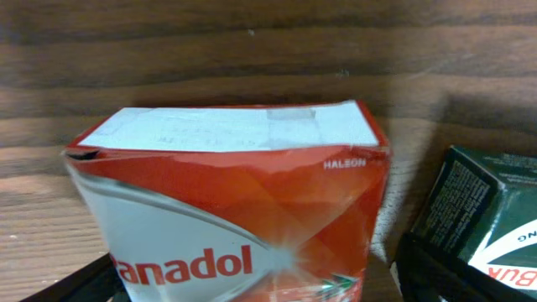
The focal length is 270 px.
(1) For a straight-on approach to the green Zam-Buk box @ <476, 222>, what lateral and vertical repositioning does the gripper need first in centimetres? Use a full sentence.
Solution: The in-plane displacement between the gripper axis and the green Zam-Buk box @ <476, 222> amounts to 6.2 cm to the right and 1.8 cm up.
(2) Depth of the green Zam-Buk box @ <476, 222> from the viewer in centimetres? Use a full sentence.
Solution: The depth of the green Zam-Buk box @ <476, 222> is 8.0 cm.
